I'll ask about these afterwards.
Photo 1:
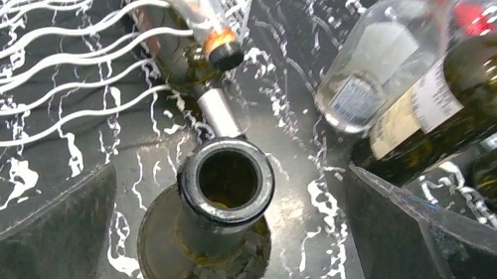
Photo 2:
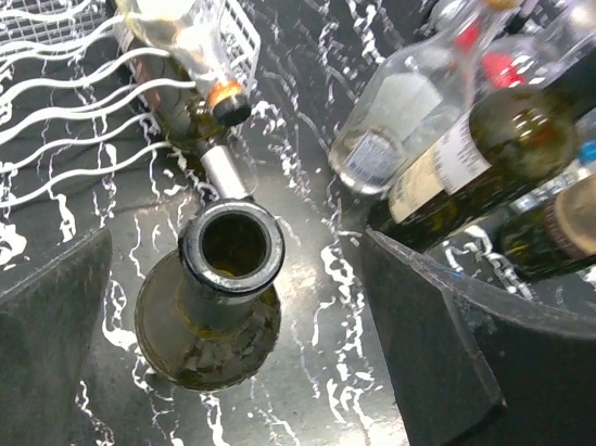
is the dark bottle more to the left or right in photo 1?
Right
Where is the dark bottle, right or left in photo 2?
Right
